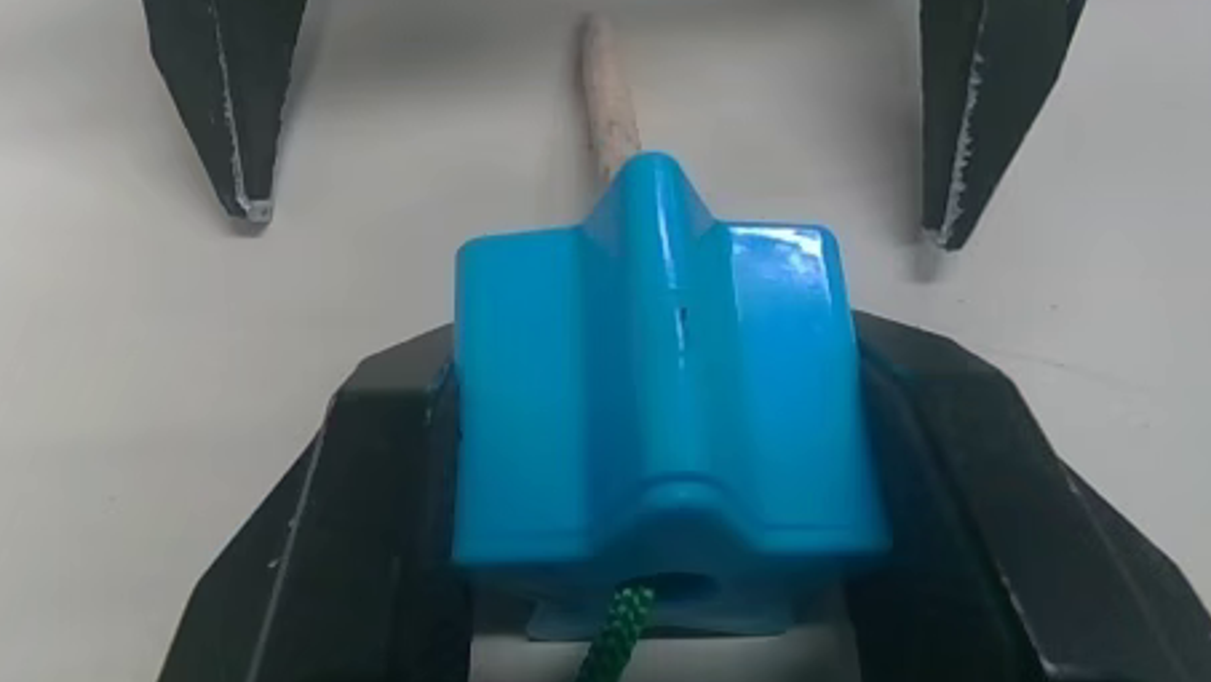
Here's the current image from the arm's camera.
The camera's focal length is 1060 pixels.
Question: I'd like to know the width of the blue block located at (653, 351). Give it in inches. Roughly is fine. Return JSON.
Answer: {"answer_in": 1}

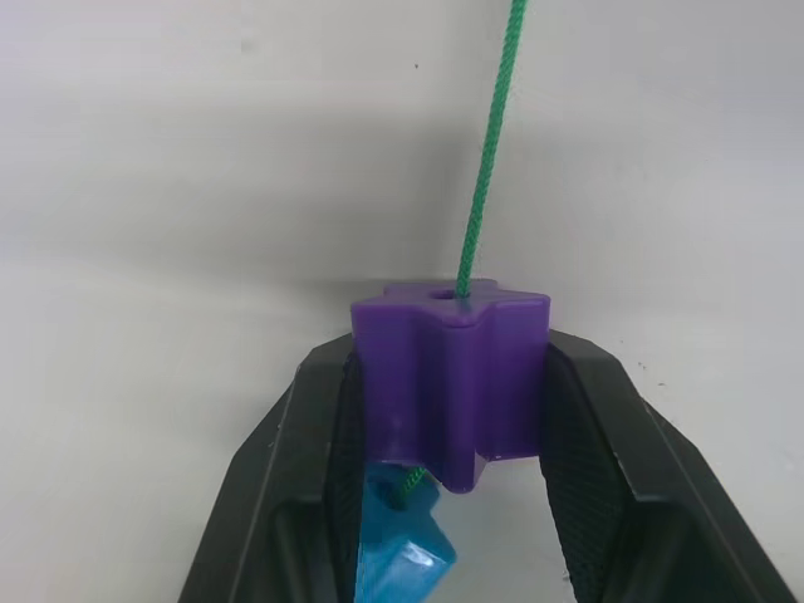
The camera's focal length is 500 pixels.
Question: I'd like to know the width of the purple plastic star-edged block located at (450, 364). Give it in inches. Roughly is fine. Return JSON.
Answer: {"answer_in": 1}

